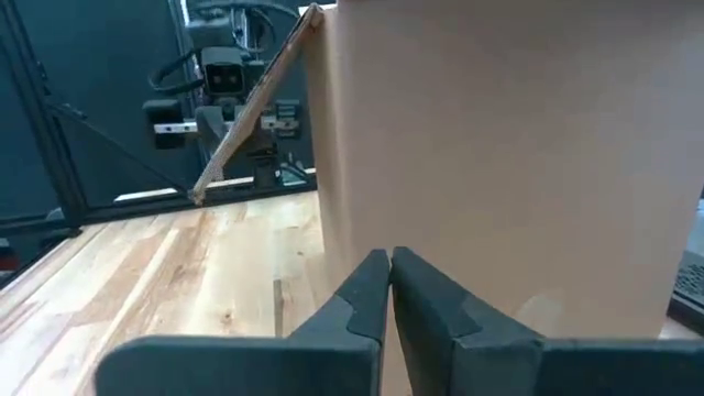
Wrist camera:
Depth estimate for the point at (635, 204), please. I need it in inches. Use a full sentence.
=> In this image, the depth of the point at (635, 204) is roughly 7.7 in.
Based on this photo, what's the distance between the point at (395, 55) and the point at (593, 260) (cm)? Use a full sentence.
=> The segment joining the point at (395, 55) and the point at (593, 260) has a length of 16.4 cm.
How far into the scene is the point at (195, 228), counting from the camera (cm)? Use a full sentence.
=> The distance between the lens and the point at (195, 228) is 62.8 cm.
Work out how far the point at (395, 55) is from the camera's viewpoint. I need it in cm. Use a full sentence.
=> Along the camera's viewing axis, the point at (395, 55) is 16.2 cm out.
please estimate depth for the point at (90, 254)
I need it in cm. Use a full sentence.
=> The camera sees the point at (90, 254) at a depth of 55.8 cm.
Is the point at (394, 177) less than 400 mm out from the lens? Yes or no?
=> Yes.
